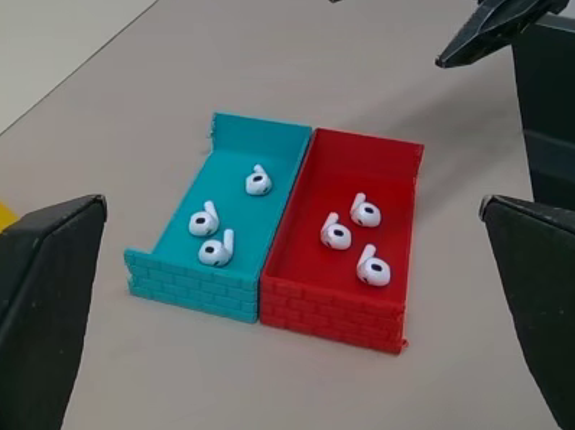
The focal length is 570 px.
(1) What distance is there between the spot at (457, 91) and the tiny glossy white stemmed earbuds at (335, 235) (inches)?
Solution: 9 inches.
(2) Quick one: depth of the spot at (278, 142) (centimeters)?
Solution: 40 centimeters.
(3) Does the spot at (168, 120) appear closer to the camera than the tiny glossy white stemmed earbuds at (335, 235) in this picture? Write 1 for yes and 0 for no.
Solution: 0
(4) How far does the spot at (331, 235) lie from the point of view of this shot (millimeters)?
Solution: 332 millimeters.
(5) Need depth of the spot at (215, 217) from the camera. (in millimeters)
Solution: 349 millimeters.
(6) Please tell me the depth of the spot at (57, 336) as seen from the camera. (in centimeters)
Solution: 8 centimeters.
